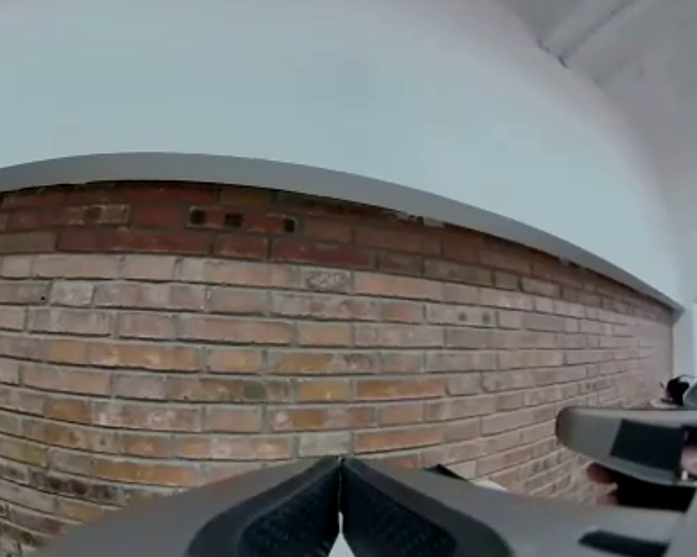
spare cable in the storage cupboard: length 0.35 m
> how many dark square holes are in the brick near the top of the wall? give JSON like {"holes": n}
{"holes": 3}
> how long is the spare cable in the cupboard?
0.35 m
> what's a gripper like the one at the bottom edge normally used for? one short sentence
It's used to grasp and hold objects so they can be moved.
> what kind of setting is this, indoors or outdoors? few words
Indoors, by a wall
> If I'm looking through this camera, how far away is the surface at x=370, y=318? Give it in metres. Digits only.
0.591
